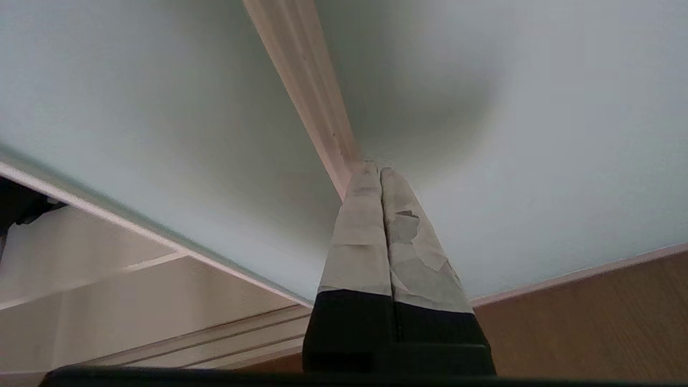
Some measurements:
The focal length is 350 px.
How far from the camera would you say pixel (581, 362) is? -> Looks like 77.3 cm.
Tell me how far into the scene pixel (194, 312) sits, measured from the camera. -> That's 89.4 cm.
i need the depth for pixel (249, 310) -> Around 87.2 cm.
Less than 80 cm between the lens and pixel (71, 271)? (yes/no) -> Yes.
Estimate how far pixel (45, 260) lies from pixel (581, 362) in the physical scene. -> It comes to 104.8 cm.
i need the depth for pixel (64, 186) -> Roughly 19.7 cm from the viewpoint.
